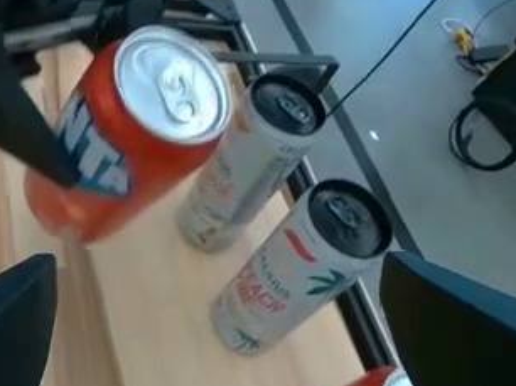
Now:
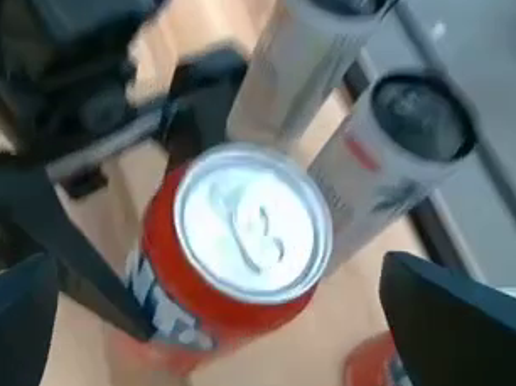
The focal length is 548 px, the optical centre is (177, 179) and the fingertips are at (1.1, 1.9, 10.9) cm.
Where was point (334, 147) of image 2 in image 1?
[276, 237]
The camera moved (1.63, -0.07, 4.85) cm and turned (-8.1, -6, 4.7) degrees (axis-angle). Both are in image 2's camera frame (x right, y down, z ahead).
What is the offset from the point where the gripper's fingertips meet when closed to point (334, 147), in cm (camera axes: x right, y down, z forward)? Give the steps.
Same point in image 1: (276, 237)
Lens distortion: small
With the camera's turn undone = (276, 237) rotated by (8.1, 6, -4.7) degrees = (337, 149)
Parallax in x = 337 - 334 = 3 px, too small to triangulate
Estimated depth ≈ 28.8 cm
Right of the camera = (x - centre x) * depth / focal length = (334 - 177) * 28.8 / 548 = 8.3 cm
Down from the camera = (y - centre y) * depth / focal length = (147 - 179) * 28.8 / 548 = -1.7 cm
Offset = (right, down, depth) - fingertips = (8.3, -1.7, 28.8) - (1.1, 1.9, 10.9) = (7.2, -3.6, 17.9) cm
Would the fingertips close on that exact spot? no
